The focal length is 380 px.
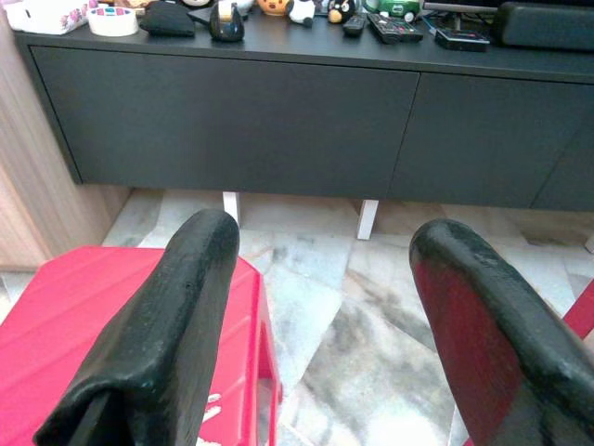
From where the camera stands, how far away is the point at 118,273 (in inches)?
17.50

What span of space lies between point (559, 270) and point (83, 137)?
131.5 cm

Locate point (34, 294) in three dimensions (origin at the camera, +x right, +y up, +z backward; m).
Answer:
(-0.295, -0.081, -0.416)

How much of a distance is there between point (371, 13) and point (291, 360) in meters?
0.881

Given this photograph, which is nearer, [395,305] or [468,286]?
[468,286]

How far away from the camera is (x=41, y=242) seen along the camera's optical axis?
83.5 centimetres

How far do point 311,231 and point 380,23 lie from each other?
1.959 ft

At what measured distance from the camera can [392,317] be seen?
953 mm

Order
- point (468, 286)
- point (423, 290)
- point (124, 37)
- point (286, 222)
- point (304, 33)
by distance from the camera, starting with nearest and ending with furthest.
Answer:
point (468, 286), point (423, 290), point (124, 37), point (304, 33), point (286, 222)

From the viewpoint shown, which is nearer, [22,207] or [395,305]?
[22,207]

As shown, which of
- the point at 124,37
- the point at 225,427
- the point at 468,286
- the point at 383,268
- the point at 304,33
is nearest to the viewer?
the point at 468,286

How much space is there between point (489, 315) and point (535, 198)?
1.045m

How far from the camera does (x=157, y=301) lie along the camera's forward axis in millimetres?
63

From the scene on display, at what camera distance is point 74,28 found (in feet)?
2.457

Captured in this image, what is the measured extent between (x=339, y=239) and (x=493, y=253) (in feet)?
3.545

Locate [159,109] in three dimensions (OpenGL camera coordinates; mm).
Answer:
(-301, 240, -804)

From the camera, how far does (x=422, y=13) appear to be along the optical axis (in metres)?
0.977

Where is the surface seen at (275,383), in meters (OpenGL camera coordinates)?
(-0.047, -0.304, -0.706)

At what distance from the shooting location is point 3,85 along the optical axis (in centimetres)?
70.0

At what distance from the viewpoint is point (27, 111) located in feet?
2.497

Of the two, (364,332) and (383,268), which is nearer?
(364,332)

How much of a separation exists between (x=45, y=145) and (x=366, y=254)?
2.782ft

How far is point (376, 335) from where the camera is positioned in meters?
0.912
